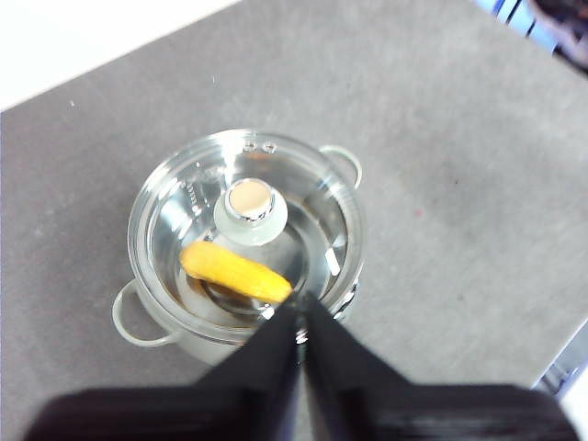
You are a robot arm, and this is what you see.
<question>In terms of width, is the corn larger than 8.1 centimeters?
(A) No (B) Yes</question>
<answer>(A)</answer>
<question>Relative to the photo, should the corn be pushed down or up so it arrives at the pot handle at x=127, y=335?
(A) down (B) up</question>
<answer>(A)</answer>
